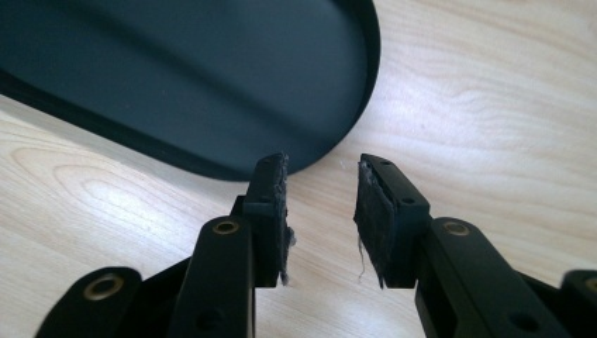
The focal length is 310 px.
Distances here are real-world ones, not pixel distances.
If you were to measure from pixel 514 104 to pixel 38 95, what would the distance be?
310 millimetres

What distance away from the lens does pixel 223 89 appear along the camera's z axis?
0.643ft

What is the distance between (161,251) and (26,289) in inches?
3.54

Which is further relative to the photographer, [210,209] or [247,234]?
[210,209]

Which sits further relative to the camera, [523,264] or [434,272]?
[523,264]

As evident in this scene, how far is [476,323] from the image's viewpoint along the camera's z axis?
0.048m

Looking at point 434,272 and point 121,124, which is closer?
point 434,272

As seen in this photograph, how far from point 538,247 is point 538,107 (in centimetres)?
8.9

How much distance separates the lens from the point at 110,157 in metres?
0.197

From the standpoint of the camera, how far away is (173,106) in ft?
0.644

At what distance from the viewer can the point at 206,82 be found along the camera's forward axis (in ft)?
0.644

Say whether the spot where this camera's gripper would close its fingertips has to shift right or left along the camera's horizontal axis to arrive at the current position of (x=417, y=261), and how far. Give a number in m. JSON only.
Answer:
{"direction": "right", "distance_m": 0.021}

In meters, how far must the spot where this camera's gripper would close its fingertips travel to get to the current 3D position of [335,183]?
0.084

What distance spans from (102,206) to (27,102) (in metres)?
0.085

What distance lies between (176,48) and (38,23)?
0.307ft

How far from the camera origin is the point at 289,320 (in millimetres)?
192

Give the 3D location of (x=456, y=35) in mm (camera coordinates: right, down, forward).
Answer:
(104, -87, 199)

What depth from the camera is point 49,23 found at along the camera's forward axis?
20.0 cm

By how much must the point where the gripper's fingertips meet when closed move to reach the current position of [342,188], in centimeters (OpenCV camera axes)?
(2.0, 0.6, 8.3)

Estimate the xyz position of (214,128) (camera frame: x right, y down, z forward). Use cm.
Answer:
(-5.3, -2.5, 19.5)

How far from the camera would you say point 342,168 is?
0.642 feet

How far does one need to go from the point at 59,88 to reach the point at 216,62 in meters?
0.104

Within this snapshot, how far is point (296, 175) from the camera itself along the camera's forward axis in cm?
19.6

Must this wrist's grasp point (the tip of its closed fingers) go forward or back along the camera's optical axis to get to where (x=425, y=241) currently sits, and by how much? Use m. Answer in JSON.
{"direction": "back", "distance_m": 0.040}

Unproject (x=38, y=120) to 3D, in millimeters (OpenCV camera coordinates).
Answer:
(-170, -32, 199)
